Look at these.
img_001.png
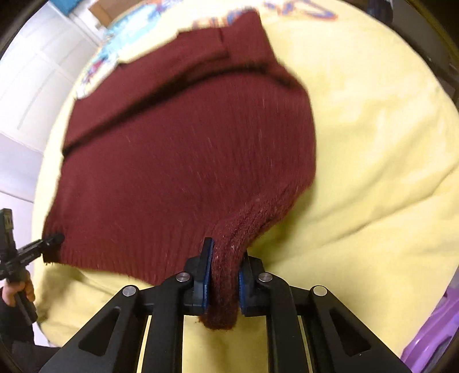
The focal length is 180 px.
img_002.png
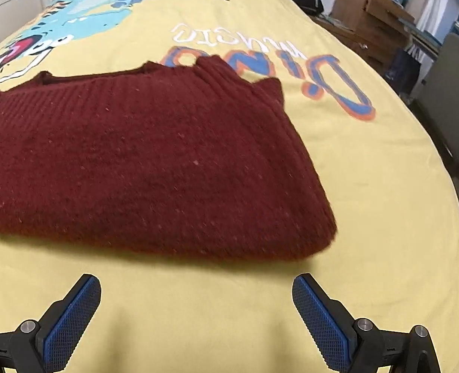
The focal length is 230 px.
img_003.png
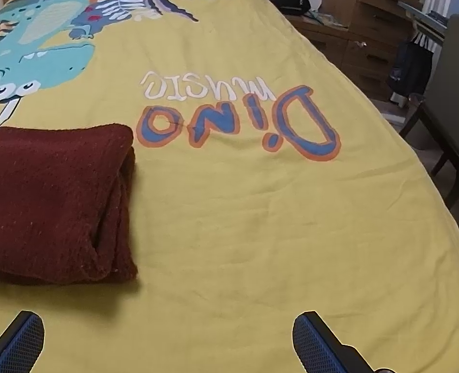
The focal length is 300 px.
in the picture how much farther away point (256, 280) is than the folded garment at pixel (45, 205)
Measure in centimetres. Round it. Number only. 6
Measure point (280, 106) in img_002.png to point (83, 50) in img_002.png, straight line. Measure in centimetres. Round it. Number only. 39
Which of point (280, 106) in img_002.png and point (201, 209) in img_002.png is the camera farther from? point (280, 106) in img_002.png
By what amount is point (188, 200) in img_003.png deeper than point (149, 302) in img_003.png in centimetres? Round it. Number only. 10
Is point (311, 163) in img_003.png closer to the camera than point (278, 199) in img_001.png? no
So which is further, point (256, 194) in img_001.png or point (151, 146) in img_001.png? point (151, 146) in img_001.png
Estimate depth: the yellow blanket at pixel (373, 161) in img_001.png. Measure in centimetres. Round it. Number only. 12
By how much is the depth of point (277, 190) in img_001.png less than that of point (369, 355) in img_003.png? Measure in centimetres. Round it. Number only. 15
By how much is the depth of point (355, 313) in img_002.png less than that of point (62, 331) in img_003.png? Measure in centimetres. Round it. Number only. 10
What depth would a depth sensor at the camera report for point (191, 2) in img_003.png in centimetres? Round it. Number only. 109
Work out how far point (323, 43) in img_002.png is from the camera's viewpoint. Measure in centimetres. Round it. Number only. 52
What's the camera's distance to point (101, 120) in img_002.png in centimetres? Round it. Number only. 19
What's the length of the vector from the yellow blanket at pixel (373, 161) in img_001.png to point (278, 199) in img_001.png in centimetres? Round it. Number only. 11
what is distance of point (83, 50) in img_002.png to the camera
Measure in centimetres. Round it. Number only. 32
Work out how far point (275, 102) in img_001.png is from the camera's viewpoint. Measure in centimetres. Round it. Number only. 15
